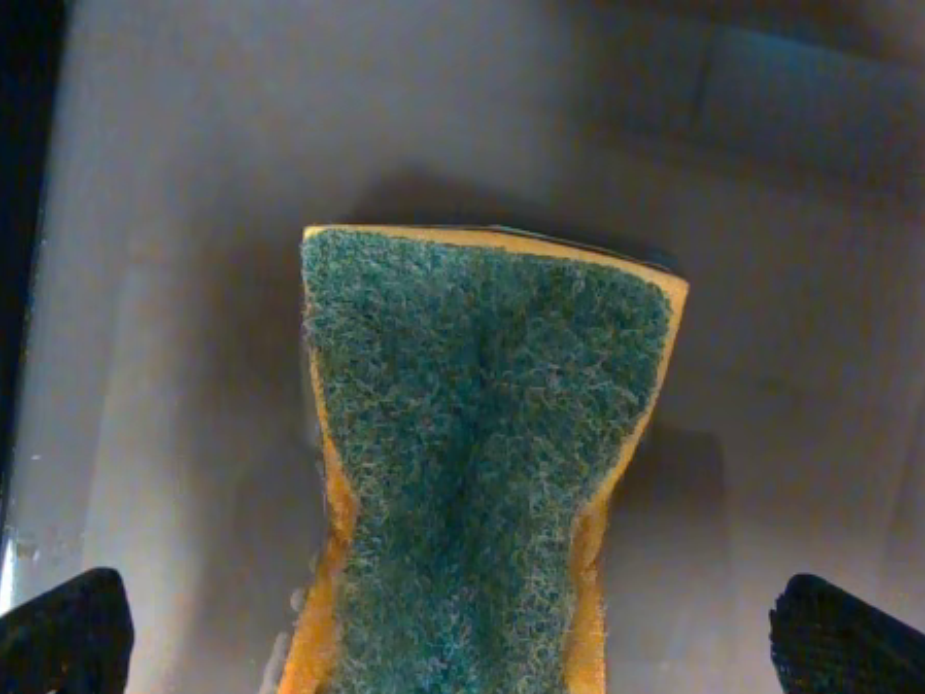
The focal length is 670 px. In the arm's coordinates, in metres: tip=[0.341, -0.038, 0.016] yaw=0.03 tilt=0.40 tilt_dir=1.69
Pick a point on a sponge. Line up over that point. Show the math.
Sponge: at (491, 332)
Going straight down, the gripper lands at: (444, 608)
Error right in the image ≈ 0.006 m
Error up in the image ≈ 0.040 m
Image right, in the arm's axes = (cos(yaw), sin(yaw)) = (cos(0.03), sin(0.03)) = (1.000, 0.030)
Image up, in the arm's axes = (-sin(yaw), cos(yaw)) = (-0.030, 1.000)
Move = error right * image right + error up * image up = 0.006 * (1.000, 0.030) + 0.040 * (-0.030, 1.000) = (0.005, 0.040) m
New position = tip + move = (0.341, -0.038) + (0.005, 0.040) = (0.346, 0.002) m
Length of the move = sqrt(0.005^2 + 0.040^2) = 0.040 m
Lined up to begin with (within 0.02 m)? 0.040 >= 0.02, so no
